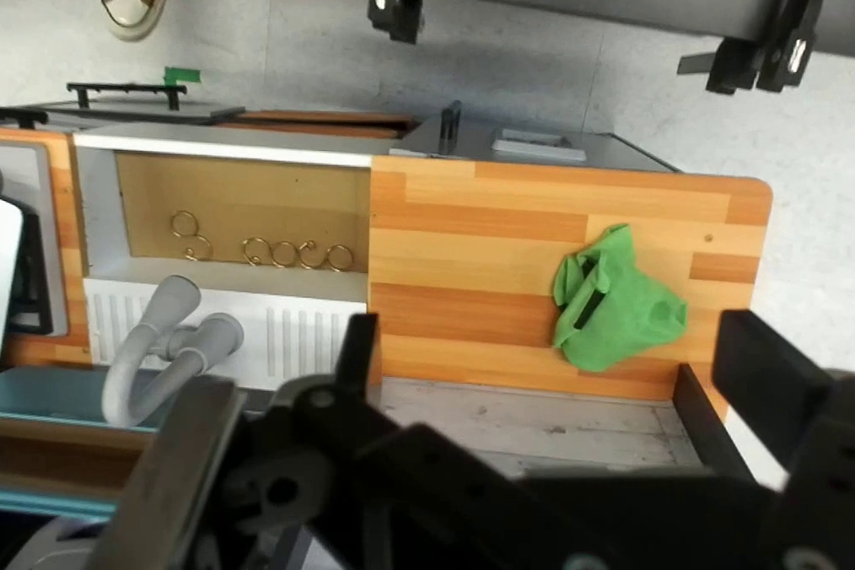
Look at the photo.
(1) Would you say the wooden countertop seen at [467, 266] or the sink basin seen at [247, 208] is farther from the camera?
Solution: The sink basin lies farther out.
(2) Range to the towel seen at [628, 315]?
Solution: 64.3 cm from the camera.
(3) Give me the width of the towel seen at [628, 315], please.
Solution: Approximately 12.4 cm.
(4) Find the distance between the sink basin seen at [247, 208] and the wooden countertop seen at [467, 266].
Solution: Close to 29.4 cm.
